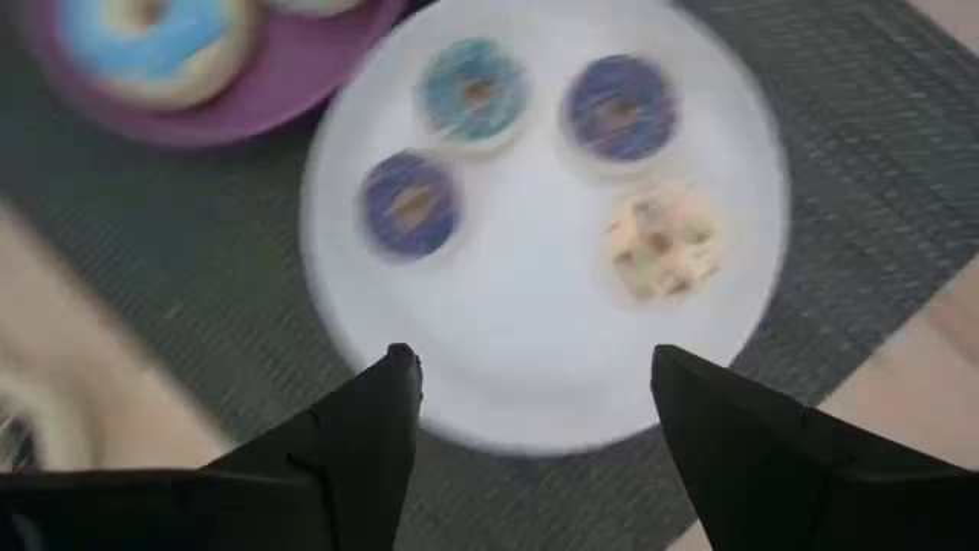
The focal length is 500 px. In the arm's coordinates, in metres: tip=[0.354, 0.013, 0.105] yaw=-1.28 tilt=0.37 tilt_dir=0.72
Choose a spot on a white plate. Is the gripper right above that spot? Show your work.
White plate: pixel (520, 345)
Spot straight below the gripper: (555, 318)
Error right in the picture ≈ -0.015 m
Error up in the picture ≈ -0.012 m
Picture right, in the arm's axes = (cos(yaw), sin(yaw)) = (cos(-1.28), sin(-1.28)) = (0.287, -0.958)
Picture up, in the arm's axes = (-sin(yaw), cos(yaw)) = (0.958, 0.287)
Move = error right × picture right + error up × picture up = -0.015 × (0.287, -0.958) + (-0.012) × (0.958, 0.287) = (-0.016, 0.011) m
Target = tip + move = (0.354, 0.013) + (-0.016, 0.011) = (0.338, 0.024) m
Length of the move = √((-0.016)² + 0.011²) = 0.019 m
Lined up (within 0.02 m)? 0.019 < 0.02, so yes
